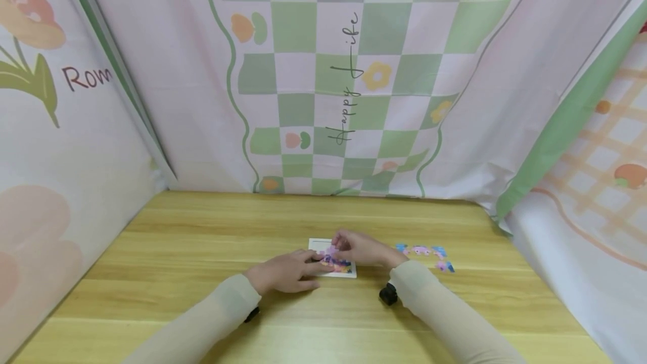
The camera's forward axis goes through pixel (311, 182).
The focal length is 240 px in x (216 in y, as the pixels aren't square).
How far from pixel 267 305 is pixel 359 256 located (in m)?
0.211

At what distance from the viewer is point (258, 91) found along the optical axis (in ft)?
1.739

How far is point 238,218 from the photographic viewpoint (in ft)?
2.207

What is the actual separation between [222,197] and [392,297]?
1.814 feet

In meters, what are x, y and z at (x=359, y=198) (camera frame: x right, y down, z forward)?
(0.153, 0.058, 0.766)

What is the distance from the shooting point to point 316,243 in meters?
0.594

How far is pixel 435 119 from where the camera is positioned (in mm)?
566

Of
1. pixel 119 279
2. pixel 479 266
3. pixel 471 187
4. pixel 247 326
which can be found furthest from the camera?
pixel 471 187

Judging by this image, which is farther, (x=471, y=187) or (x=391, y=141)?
(x=471, y=187)

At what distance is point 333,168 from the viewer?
26.42 inches

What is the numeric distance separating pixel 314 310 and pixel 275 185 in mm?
399

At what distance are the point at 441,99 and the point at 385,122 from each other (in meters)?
0.126

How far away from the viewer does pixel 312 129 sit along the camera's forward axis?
23.62 inches

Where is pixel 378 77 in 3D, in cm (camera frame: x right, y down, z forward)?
(13.6, -23.7, 49.3)

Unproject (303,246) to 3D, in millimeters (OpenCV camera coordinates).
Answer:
(-20, 178, 595)

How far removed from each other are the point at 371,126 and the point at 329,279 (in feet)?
1.301

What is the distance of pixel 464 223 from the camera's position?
67.4 cm

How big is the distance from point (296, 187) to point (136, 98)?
0.471 meters

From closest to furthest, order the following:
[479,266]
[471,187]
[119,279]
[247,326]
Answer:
[247,326]
[119,279]
[479,266]
[471,187]

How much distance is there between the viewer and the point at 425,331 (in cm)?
43.8

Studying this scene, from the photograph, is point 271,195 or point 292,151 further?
point 271,195

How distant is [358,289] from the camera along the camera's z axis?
50.7cm

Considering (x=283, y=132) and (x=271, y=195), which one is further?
(x=271, y=195)
